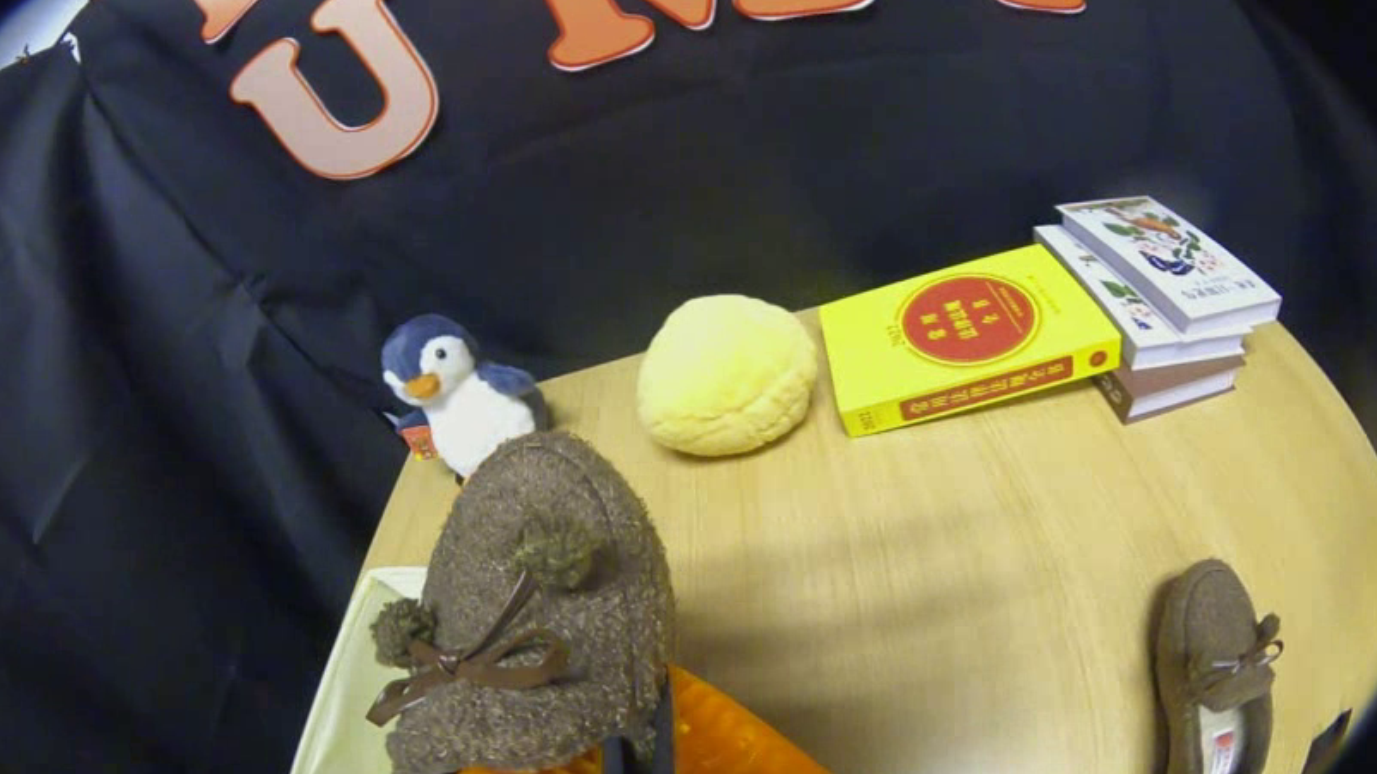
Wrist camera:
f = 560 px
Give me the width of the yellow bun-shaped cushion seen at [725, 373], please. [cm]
It's about 15.7 centimetres across.
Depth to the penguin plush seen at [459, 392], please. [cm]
Its depth is about 57.1 centimetres.
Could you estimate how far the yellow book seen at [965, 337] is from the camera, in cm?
That's 44.6 centimetres.
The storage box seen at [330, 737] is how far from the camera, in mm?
That's 276 millimetres.
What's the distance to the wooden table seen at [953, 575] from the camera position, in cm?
Depth: 36.2 centimetres.
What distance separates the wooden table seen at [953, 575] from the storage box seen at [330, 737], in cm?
The distance is about 45.4 centimetres.
